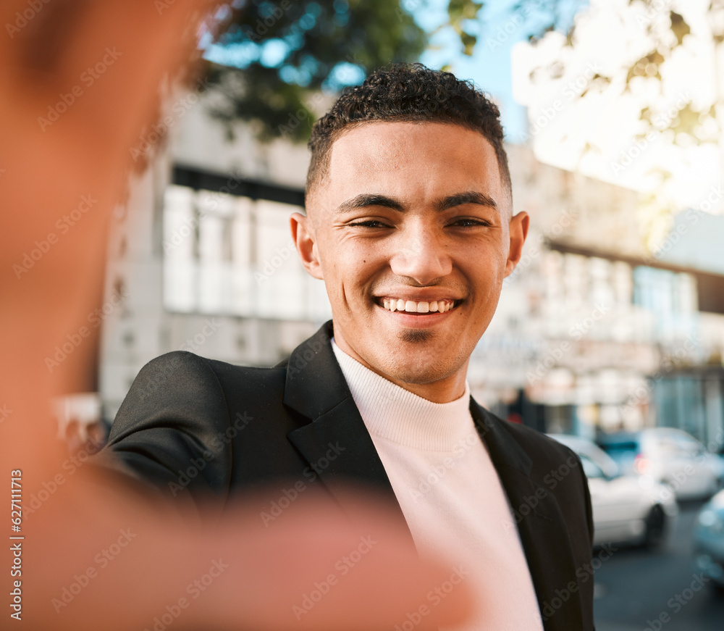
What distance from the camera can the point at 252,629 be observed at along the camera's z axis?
1.73 feet

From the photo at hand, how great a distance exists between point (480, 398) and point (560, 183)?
16.2 ft

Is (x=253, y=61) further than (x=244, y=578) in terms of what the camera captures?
Yes

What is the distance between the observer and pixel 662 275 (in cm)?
2252

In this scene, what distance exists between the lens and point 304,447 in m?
1.34

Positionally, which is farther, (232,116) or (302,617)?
(232,116)

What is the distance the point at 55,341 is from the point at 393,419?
1292 mm

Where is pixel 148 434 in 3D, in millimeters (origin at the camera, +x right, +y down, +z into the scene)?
(-351, 195, 1072)

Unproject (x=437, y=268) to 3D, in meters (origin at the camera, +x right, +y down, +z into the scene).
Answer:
(0.17, -0.10, 1.44)

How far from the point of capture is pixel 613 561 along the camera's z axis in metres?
8.65

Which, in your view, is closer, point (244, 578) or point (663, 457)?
point (244, 578)

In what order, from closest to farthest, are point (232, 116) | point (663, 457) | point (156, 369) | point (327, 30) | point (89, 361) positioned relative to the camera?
point (89, 361) < point (156, 369) < point (327, 30) < point (232, 116) < point (663, 457)

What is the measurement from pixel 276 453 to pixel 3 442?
0.96 meters

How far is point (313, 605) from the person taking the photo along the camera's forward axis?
569 mm

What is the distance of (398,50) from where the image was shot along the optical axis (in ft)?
21.0

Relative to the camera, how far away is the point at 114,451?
2.86 feet

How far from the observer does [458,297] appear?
153 centimetres

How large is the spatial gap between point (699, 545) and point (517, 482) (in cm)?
629

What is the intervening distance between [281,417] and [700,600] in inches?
286

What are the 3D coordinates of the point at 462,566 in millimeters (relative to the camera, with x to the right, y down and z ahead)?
(228, 567, 1470)

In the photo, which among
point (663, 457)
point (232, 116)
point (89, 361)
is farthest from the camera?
point (663, 457)

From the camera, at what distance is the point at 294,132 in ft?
26.2

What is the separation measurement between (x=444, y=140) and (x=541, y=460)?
0.99m
